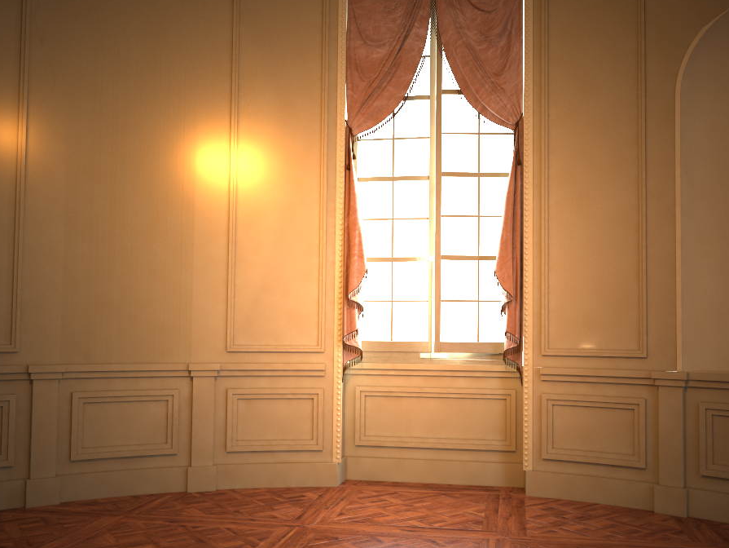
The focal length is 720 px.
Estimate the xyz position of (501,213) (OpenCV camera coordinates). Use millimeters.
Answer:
(1019, -451, 5366)

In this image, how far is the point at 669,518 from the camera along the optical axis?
4293 millimetres

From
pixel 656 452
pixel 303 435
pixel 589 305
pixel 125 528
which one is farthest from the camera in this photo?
pixel 303 435

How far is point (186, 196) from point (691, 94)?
11.4 feet

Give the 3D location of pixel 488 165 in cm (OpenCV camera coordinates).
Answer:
(92, -81, 540)

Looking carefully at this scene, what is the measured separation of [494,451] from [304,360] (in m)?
1.55

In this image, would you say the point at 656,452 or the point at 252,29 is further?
the point at 252,29

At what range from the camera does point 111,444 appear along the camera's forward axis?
4.87m

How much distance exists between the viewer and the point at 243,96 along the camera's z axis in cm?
536

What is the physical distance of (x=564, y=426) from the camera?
485 cm

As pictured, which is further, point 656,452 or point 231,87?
point 231,87

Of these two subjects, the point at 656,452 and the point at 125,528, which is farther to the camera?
the point at 656,452

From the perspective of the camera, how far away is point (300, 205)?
536 cm

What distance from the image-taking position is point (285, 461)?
5193 millimetres

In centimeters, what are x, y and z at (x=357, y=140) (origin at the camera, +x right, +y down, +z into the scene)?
(-5, -103, 565)

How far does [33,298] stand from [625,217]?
3.89 metres

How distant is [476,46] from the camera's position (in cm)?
534

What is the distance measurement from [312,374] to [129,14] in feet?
9.26

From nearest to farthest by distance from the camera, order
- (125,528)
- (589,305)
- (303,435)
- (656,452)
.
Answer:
(125,528) < (656,452) < (589,305) < (303,435)

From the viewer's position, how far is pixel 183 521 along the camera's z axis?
421 cm

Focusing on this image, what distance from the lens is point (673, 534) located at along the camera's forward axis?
3.94 m

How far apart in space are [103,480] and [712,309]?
4160mm

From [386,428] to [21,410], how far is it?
2492 mm
